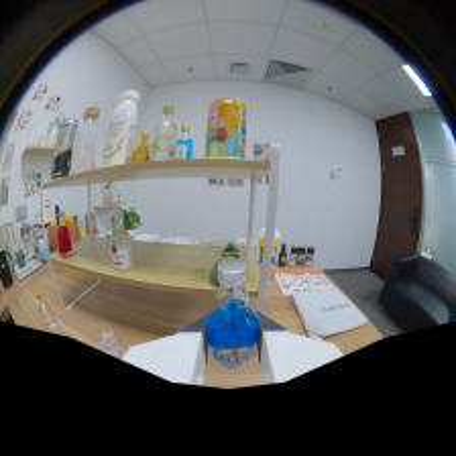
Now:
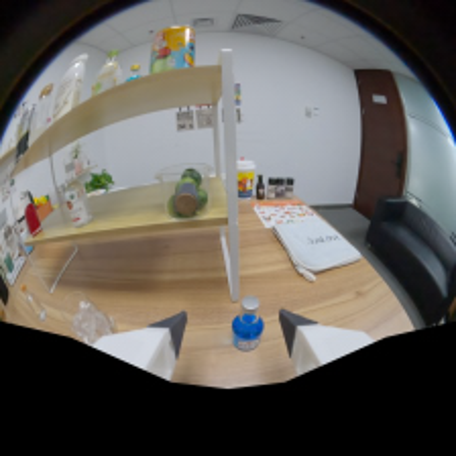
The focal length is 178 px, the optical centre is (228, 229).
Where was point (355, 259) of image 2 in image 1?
[361, 324]
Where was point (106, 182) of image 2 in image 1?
[134, 221]
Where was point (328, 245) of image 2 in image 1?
[339, 312]
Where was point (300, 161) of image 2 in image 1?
[321, 226]
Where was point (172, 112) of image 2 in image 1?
hidden
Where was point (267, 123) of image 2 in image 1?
[293, 186]
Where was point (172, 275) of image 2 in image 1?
hidden
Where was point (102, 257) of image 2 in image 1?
[127, 296]
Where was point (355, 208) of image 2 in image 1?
[371, 270]
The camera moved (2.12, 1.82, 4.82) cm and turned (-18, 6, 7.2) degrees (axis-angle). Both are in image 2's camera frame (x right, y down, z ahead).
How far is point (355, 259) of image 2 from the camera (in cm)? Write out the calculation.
Match in image 1: (361, 324)
Lens distortion: too large to triangulate
Estimated depth ≈ 33.4 cm
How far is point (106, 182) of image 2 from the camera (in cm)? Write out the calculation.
Match in image 1: (134, 221)
Lens distortion: too large to triangulate
Estimated depth ≈ 120.0 cm
